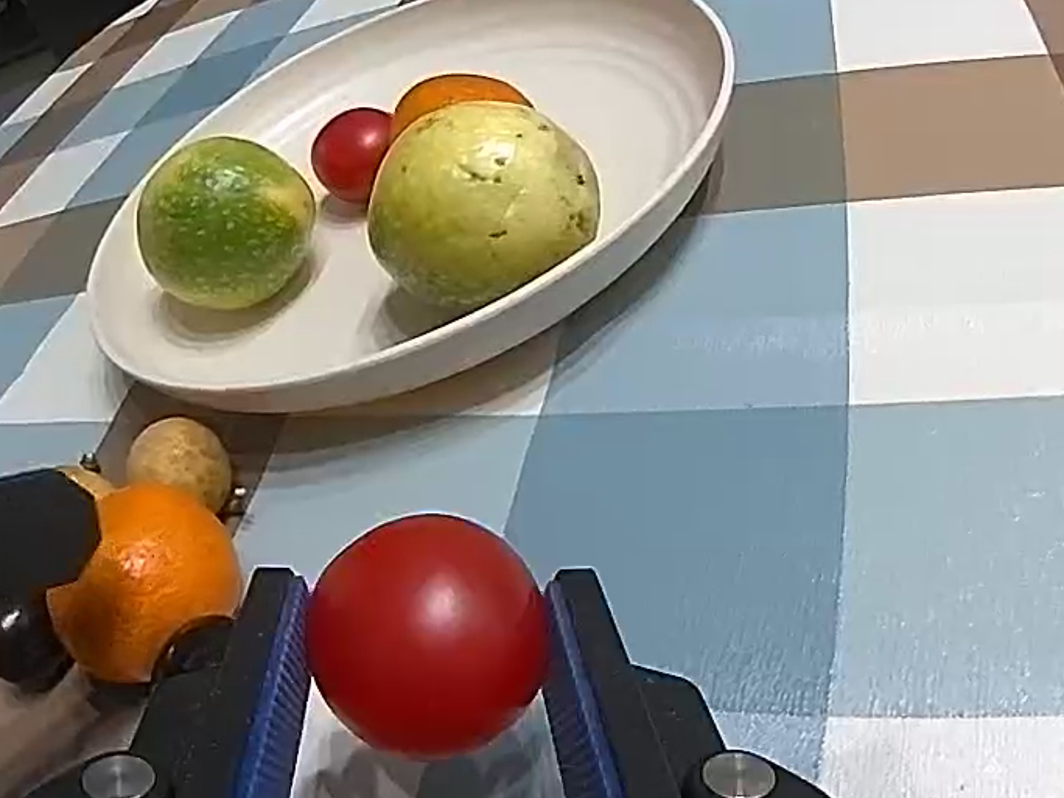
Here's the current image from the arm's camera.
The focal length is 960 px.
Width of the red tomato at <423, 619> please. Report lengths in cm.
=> Roughly 3.3 cm.
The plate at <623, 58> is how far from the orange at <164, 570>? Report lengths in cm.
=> Roughly 23.0 cm.
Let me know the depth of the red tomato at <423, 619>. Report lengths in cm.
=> Roughly 12.3 cm.
